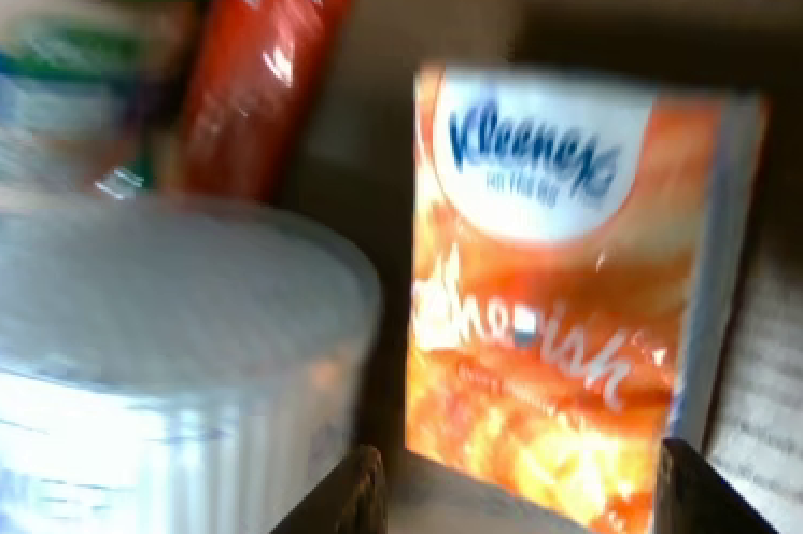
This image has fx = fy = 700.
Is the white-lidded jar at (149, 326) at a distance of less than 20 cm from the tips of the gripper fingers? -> Yes.
